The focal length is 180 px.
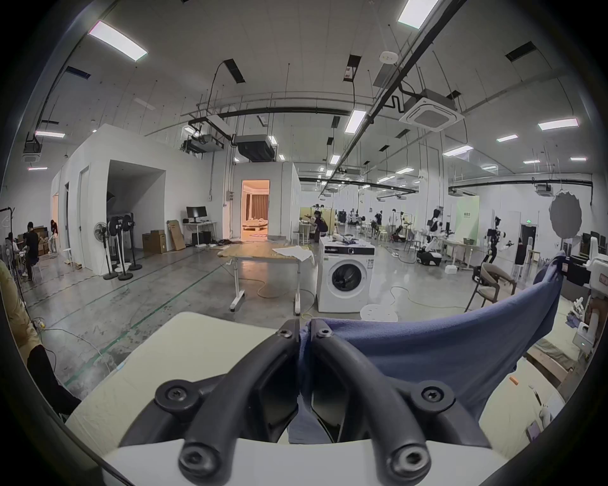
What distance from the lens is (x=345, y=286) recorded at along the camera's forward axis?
217.3cm

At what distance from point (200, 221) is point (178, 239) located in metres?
0.970

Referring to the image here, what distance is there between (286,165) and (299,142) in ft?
9.979

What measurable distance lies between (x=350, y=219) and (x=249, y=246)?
669.8 centimetres

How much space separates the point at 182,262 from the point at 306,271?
2.835m

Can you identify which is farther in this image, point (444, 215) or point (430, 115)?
point (444, 215)

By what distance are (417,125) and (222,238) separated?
6.613 m

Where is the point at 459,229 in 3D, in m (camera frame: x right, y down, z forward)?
(4.612, -0.418, 4.005)

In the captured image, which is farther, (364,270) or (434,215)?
(434,215)

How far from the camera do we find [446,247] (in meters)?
5.328

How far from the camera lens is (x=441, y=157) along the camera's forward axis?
520.9 cm

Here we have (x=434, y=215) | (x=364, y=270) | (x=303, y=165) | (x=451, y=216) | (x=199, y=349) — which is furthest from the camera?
(x=303, y=165)

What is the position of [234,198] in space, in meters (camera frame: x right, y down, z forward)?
(-2.671, -1.733, 6.373)

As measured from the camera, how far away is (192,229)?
198.28 inches

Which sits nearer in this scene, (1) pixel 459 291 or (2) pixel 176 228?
(1) pixel 459 291

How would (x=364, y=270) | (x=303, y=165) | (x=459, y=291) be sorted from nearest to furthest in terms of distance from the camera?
(x=364, y=270)
(x=459, y=291)
(x=303, y=165)

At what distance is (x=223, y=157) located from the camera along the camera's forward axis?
549.9cm

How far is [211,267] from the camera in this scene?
3.341 meters

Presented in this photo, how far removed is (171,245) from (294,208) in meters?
4.664

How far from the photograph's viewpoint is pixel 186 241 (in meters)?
4.941

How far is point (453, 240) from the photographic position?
3992mm

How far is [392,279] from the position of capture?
3.156 metres

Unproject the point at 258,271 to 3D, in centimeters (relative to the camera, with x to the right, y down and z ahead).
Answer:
(-90.3, 53.6, 339.8)
